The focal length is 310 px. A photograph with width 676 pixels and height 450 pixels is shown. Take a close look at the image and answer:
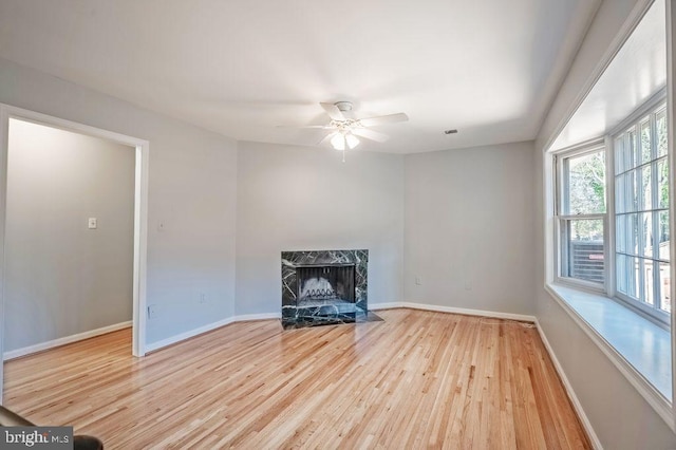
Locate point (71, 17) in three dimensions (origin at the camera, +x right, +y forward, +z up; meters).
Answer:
(-1.52, 1.77, 1.19)

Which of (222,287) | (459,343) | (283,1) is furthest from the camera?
(222,287)

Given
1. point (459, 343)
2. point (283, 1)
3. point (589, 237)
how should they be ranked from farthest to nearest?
point (459, 343), point (589, 237), point (283, 1)

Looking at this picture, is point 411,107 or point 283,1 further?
point 411,107

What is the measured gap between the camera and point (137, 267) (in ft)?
10.1

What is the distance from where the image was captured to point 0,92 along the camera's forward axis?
218 cm

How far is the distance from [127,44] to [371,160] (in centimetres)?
334

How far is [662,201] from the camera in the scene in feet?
5.74

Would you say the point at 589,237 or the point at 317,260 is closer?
the point at 589,237

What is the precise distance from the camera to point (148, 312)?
10.3 ft

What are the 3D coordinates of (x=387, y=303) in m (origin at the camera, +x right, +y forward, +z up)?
(0.77, 4.82, -1.23)

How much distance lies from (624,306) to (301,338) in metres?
2.93

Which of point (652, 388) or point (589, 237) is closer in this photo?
point (652, 388)

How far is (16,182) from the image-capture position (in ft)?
9.97

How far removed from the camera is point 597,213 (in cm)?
271

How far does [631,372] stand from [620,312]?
102 cm

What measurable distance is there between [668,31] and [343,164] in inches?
148

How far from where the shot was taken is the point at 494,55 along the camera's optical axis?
2.10m

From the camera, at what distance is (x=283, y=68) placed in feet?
7.46

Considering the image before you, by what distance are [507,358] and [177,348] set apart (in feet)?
11.0

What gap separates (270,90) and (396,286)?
343 centimetres

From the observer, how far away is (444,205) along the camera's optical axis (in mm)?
4645

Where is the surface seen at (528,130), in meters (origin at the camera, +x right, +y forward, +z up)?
(2.28, 3.69, 1.13)
